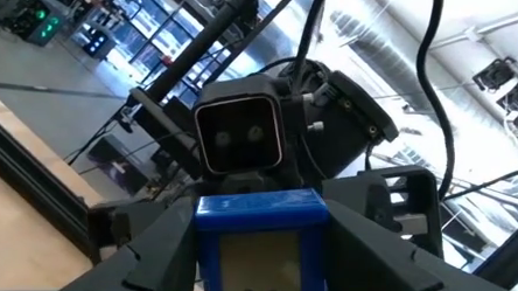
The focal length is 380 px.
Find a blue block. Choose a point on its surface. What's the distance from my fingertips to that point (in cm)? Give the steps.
Where the fingertips would meet: at (256, 212), depth ≈ 11.0 cm
Blue block: at (258, 228), depth ≈ 9.1 cm
Forward = object depth − fingertip depth = 9.1 − 11.0 = -1.9 cm
Right of the fingertips ≈ -0.1 cm
Down from the fingertips ≈ 0.1 cm
Total distance = √(forward² + right² + down²) = √((-1.9)² + (-0.1)² + 0.1²) = 1.9 cm
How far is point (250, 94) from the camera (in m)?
0.198
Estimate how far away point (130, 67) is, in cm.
505.6
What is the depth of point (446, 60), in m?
3.667
